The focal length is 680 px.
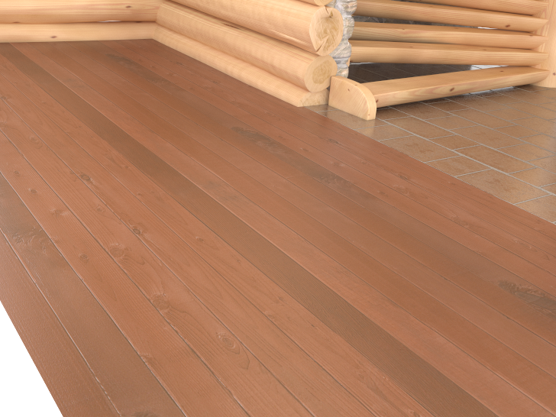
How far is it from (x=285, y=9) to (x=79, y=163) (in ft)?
8.29

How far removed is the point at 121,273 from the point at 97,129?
6.98ft

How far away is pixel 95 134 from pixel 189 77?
1943 millimetres

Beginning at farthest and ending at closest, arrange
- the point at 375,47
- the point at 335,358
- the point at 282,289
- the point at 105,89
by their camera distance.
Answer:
the point at 375,47
the point at 105,89
the point at 282,289
the point at 335,358

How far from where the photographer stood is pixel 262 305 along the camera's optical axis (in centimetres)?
303

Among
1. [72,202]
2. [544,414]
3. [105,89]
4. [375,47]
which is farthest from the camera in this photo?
[375,47]

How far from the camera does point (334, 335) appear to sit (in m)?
2.86

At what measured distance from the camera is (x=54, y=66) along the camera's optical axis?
6.62 metres

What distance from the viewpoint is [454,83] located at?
6.54 metres

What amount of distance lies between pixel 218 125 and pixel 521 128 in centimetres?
273

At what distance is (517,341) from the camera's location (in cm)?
291

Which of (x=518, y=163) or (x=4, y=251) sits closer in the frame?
(x=4, y=251)

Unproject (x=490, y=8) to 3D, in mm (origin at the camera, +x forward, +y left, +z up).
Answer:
(7578, -2429, 2290)

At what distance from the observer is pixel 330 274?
333 cm

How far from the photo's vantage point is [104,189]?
405 centimetres

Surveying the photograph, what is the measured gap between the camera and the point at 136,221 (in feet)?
12.2

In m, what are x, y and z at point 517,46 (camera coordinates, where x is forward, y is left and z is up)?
(7.52, -2.71, 1.83)

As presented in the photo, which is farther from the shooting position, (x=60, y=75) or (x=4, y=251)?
(x=60, y=75)

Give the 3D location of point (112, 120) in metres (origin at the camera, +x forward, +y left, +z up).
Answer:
(5.26, 1.27, 0.68)

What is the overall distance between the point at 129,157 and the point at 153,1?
164 inches

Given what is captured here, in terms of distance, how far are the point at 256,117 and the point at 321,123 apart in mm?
544

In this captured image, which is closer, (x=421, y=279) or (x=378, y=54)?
(x=421, y=279)

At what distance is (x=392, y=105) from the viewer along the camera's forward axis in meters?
6.21
